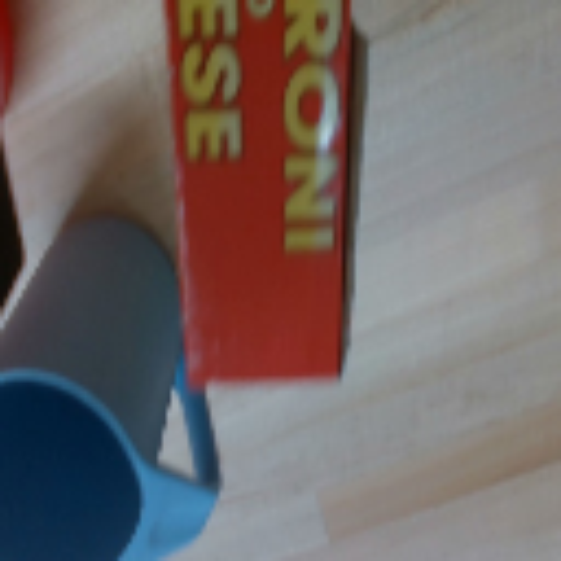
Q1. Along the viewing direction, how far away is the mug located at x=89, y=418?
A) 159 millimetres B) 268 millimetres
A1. B)

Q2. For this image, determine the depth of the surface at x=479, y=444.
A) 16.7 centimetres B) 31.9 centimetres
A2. B)

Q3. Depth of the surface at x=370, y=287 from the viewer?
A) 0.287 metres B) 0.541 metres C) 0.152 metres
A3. A)

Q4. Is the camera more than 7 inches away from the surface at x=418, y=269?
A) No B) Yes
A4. B)

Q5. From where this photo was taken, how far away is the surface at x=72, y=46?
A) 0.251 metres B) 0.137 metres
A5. A)

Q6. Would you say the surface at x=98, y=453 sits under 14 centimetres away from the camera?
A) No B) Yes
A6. A)

